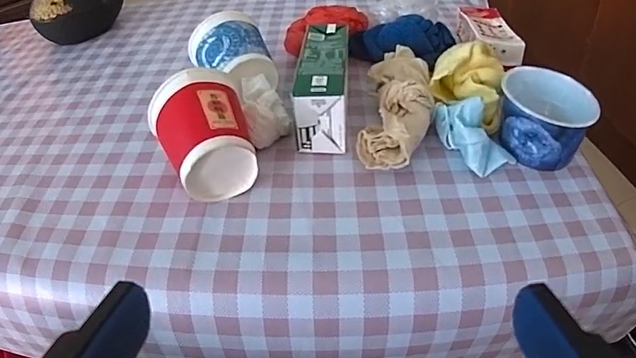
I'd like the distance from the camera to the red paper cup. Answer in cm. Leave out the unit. 27.7
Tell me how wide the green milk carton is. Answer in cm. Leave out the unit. 3.8
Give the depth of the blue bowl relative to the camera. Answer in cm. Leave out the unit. 34.6
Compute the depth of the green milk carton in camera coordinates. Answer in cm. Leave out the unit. 32.7
